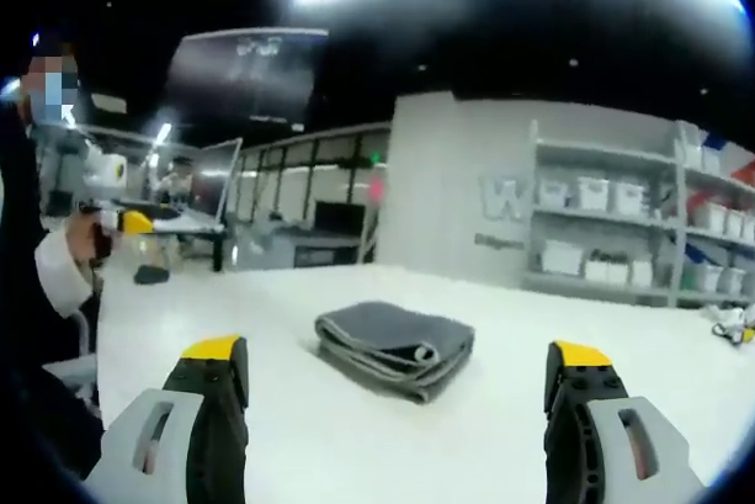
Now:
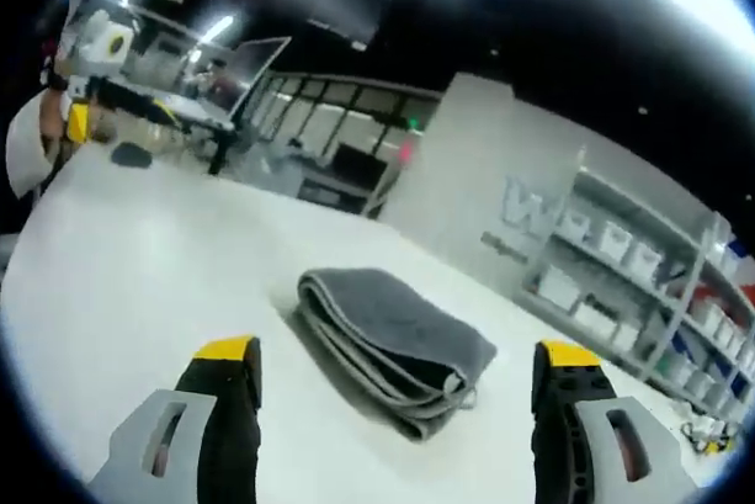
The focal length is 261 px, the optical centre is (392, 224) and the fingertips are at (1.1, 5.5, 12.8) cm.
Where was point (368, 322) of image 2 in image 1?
[367, 335]
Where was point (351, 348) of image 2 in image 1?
[362, 355]
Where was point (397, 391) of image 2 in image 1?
[398, 372]
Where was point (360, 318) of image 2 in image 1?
[361, 334]
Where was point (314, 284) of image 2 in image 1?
[324, 323]
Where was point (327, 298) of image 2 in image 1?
[335, 329]
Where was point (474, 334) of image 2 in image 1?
[444, 320]
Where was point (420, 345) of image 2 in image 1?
[406, 338]
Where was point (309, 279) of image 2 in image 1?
[320, 321]
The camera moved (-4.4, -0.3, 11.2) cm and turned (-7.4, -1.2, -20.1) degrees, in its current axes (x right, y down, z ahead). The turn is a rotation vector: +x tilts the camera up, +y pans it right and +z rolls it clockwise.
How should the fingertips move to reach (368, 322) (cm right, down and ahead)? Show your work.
Match in image 1: (367, 335)
Lens distortion: too large to triangulate
Estimated depth: about 22.5 cm
Right of the camera: about -2.2 cm
Down from the camera: about 8.9 cm
Offset = (right, down, depth) - fingertips = (-2.2, 8.9, 22.5) - (1.1, 5.5, 12.8) = (-3.3, 3.4, 9.7) cm
Between the fingers? no
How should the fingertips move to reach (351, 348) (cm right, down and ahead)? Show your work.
Match in image 1: (362, 355)
Lens distortion: too large to triangulate
Estimated depth: about 20.2 cm
Right of the camera: about -3.4 cm
Down from the camera: about 10.4 cm
Offset = (right, down, depth) - fingertips = (-3.4, 10.4, 20.2) - (1.1, 5.5, 12.8) = (-4.5, 4.9, 7.4) cm
Between the fingers? no
